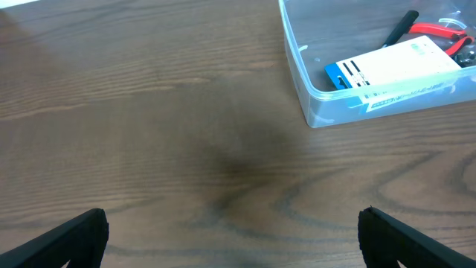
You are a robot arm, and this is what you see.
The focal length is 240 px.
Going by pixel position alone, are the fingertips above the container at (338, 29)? Nope.
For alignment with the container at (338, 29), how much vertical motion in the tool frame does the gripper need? Up: 52 mm.
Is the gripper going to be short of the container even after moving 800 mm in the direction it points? Nope.
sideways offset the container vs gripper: Right: 168 mm.
